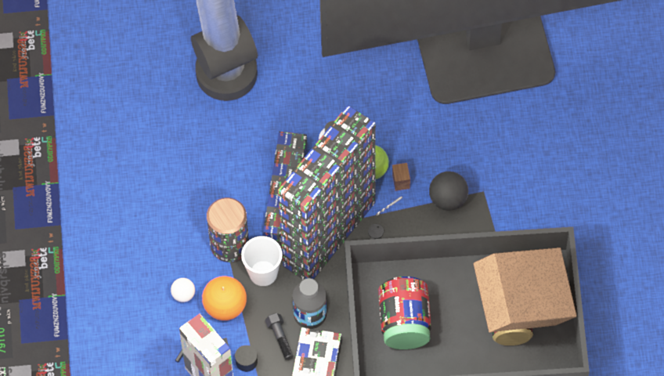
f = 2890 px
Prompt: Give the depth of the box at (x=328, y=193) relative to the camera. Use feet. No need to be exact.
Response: Roughly 15 feet from the viewpoint.

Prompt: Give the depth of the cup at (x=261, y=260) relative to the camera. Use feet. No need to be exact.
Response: Roughly 16 feet from the viewpoint.

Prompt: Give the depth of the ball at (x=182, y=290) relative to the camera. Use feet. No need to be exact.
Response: Roughly 16 feet from the viewpoint.

